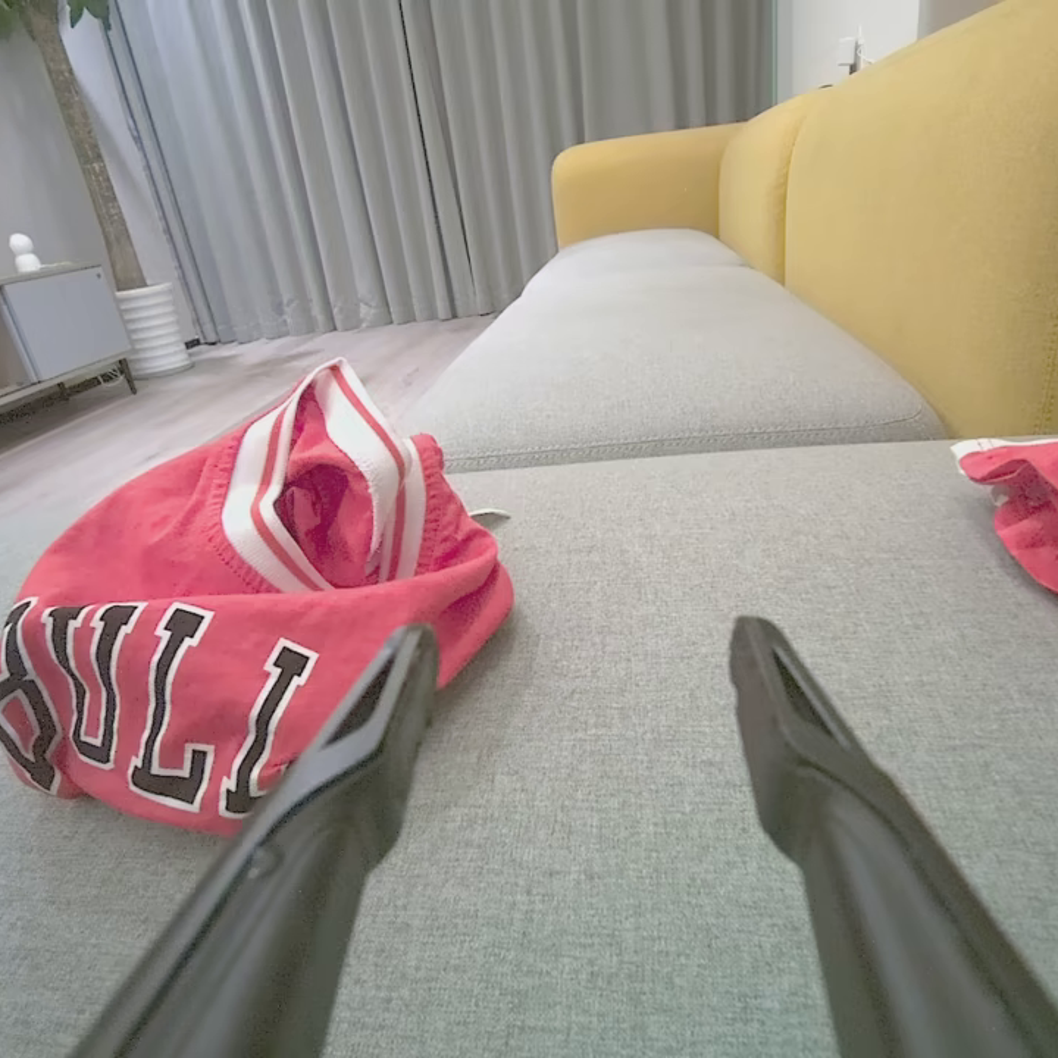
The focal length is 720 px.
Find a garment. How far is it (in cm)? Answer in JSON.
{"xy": [221, 619], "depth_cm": 21.6}
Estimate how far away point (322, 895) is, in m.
0.069
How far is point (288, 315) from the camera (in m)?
3.819
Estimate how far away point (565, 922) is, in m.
0.192
